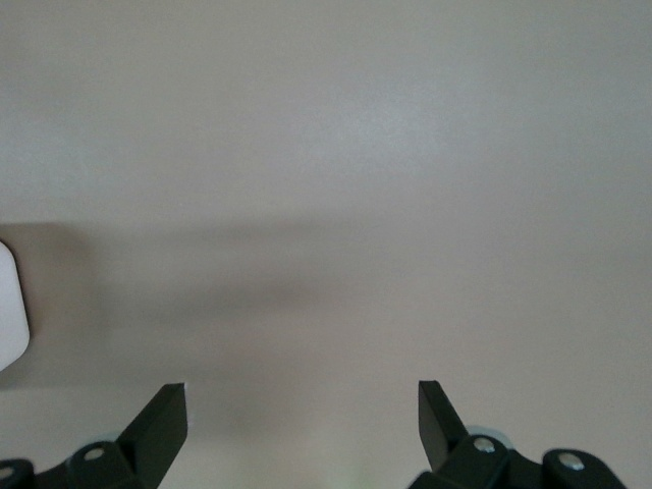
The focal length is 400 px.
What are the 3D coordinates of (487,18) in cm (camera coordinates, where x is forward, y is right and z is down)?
(51.3, 20.9, -29.9)

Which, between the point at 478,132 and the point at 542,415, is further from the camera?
the point at 542,415

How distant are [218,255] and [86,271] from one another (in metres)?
0.20

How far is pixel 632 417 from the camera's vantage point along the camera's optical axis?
627mm

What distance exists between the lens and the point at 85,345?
1.968ft

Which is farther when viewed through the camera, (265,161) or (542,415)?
(542,415)

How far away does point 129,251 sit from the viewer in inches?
22.51

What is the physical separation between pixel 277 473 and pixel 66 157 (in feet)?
1.91

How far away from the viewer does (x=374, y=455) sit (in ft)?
2.10

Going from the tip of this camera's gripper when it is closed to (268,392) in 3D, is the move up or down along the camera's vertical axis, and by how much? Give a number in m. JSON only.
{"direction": "down", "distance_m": 0.170}

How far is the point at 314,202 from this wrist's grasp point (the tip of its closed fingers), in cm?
41.4

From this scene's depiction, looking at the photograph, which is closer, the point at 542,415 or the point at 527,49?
the point at 527,49

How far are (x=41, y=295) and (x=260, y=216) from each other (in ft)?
1.16

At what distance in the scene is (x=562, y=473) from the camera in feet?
0.30

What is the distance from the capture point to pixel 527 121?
539mm

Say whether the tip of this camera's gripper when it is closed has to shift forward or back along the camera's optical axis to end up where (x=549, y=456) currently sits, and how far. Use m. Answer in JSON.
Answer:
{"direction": "back", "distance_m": 0.066}

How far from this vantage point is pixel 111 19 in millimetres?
511

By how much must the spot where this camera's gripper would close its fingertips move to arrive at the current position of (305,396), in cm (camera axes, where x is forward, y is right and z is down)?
(45.5, -2.6, 17.7)

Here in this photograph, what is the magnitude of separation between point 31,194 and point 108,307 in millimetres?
192

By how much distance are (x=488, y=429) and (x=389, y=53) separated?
1.929 ft

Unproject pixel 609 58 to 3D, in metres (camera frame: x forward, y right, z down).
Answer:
(0.523, 0.376, -0.251)

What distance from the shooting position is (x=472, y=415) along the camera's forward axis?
0.62 metres

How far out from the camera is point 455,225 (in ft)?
1.86

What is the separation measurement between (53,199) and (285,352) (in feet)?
1.32

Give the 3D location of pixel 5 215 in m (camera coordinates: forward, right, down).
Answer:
(0.560, -0.463, -0.044)
